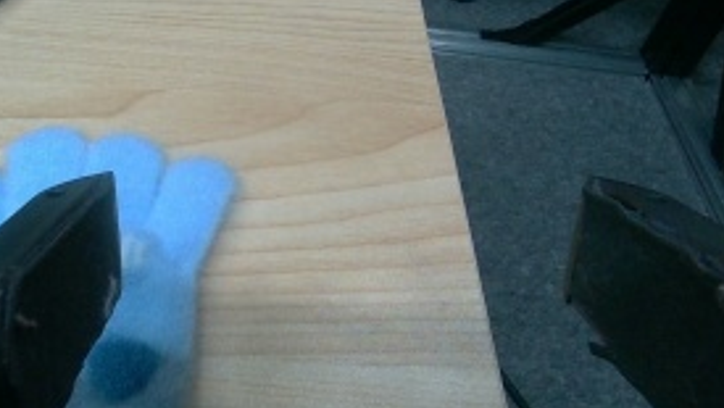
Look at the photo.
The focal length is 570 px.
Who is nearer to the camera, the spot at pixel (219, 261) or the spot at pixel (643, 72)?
The spot at pixel (219, 261).
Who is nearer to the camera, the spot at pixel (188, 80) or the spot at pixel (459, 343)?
The spot at pixel (459, 343).
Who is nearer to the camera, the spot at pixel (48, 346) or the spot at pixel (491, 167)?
The spot at pixel (48, 346).
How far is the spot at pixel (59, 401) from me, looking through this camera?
71 millimeters.
